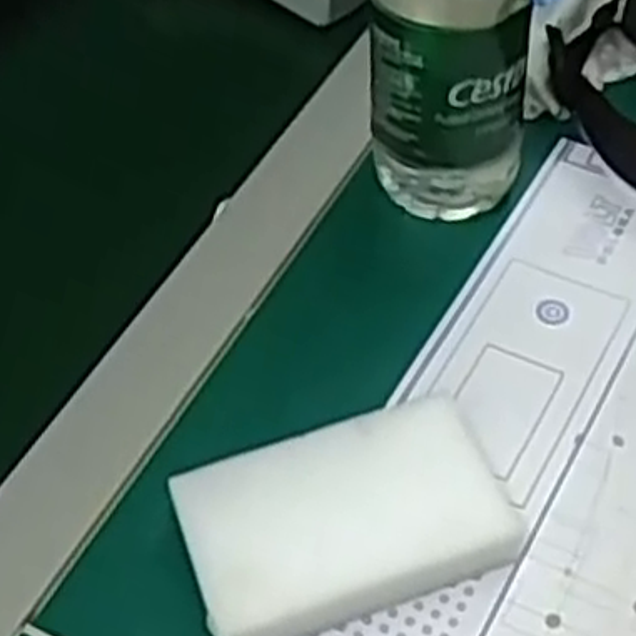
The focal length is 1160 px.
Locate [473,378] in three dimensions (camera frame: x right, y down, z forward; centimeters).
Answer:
(5.7, 2.2, 42.9)

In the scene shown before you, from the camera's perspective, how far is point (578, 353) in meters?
0.436

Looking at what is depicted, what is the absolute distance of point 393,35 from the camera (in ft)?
1.385

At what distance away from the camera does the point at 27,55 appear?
1.198 m

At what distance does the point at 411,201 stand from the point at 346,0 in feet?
0.486

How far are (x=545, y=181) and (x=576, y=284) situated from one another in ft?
0.195

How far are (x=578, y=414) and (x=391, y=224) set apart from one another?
11.9 cm

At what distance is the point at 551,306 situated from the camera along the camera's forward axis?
45.3cm

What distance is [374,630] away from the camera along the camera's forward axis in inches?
14.53

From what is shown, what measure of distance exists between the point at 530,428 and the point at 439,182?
11.8 cm

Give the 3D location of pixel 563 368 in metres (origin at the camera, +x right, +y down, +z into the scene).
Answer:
(0.091, 0.019, 0.433)

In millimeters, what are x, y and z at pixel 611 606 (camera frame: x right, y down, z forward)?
(93, 91, 369)

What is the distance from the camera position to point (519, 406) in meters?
0.421

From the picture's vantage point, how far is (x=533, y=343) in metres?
0.441

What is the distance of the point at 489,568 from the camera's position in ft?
1.235

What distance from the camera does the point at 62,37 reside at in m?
1.166
